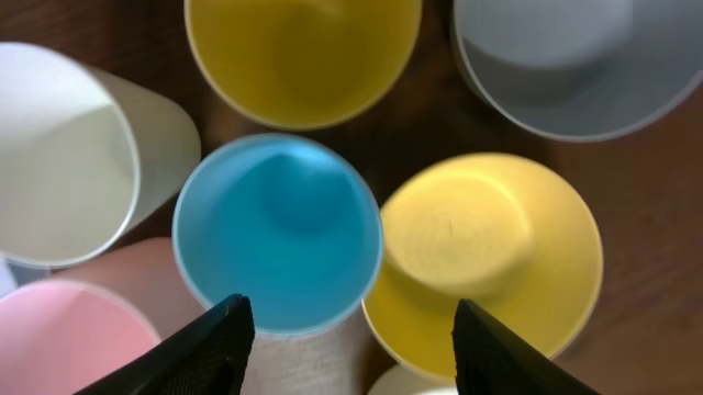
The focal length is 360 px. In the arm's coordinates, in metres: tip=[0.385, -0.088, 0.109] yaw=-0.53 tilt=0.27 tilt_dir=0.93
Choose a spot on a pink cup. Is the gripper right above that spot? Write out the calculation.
Pink cup: at (77, 333)
Spot straight below the gripper: (343, 227)
Error right in the image ~ -0.135 m
Error up in the image ~ -0.047 m
Image right, in the arm's axes = (cos(yaw), sin(yaw)) = (cos(-0.53), sin(-0.53)) = (0.863, -0.506)
Image up, in the arm's axes = (-sin(yaw), cos(yaw)) = (0.506, 0.863)
Move = error right * image right + error up * image up = -0.135 * (0.863, -0.506) + (-0.047) * (0.506, 0.863) = (-0.140, 0.028) m
New position = tip + move = (0.385, -0.088) + (-0.140, 0.028) = (0.245, -0.060) m
Distance to move = sqrt((-0.140)**2 + 0.028**2) = 0.143 m
Lined up (within 0.02 m)? 0.143 >= 0.02, so no
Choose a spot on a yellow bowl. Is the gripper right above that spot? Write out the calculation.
Yellow bowl: at (301, 59)
Spot straight below the gripper: (343, 227)
Error right in the image ~ -0.022 m
Error up in the image ~ 0.093 m
Image right, in the arm's axes = (cos(yaw), sin(yaw)) = (cos(-0.53), sin(-0.53)) = (0.863, -0.506)
Image up, in the arm's axes = (-sin(yaw), cos(yaw)) = (0.506, 0.863)
Move = error right * image right + error up * image up = -0.022 * (0.863, -0.506) + 0.093 * (0.506, 0.863) = (0.028, 0.091) m
New position = tip + move = (0.385, -0.088) + (0.028, 0.091) = (0.413, 0.003) m
Distance to move = sqrt(0.028**2 + 0.091**2) = 0.095 m
Lined up (within 0.02 m)? 0.095 >= 0.02, so no
